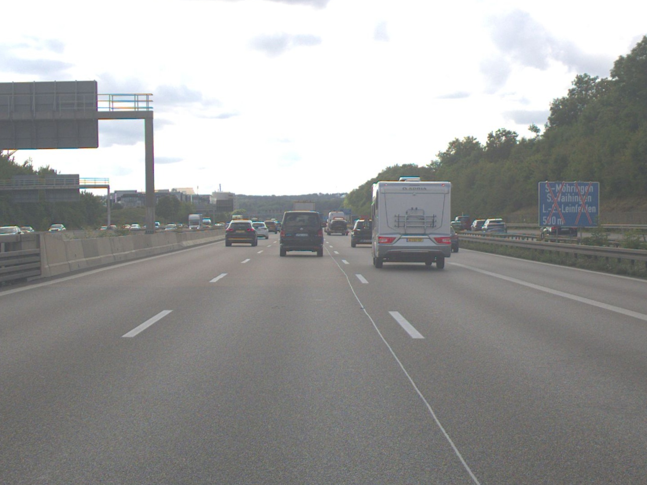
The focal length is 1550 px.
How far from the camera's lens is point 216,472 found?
30.7ft

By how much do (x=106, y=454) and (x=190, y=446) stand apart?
0.70 meters

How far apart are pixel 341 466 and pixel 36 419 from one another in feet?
10.4

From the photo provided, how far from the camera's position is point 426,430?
11368mm

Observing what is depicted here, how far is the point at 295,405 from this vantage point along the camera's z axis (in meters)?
12.7

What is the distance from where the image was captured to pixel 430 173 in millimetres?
48638

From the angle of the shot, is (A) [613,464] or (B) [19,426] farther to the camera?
(B) [19,426]

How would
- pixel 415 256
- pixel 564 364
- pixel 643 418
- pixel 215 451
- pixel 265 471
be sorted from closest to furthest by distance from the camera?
pixel 265 471
pixel 215 451
pixel 643 418
pixel 564 364
pixel 415 256

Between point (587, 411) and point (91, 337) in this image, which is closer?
point (587, 411)

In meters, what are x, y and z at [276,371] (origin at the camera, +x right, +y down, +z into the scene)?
(-0.47, 1.27, 15.49)

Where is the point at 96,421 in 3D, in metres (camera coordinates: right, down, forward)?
(-1.72, 1.34, 11.72)

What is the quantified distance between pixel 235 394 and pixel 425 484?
500 centimetres

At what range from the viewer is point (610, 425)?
1171 centimetres

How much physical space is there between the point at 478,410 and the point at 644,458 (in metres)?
2.59

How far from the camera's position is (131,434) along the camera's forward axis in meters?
11.0

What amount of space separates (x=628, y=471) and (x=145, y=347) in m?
9.60

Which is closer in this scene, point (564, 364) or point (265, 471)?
point (265, 471)

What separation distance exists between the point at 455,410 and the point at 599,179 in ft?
192

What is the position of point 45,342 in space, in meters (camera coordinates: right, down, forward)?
(-3.38, 1.21, 18.86)

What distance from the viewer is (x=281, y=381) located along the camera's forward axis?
48.0 ft

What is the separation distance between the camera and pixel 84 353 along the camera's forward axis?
17454 mm

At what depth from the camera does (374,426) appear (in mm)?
11644

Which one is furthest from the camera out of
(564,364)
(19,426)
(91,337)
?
(91,337)
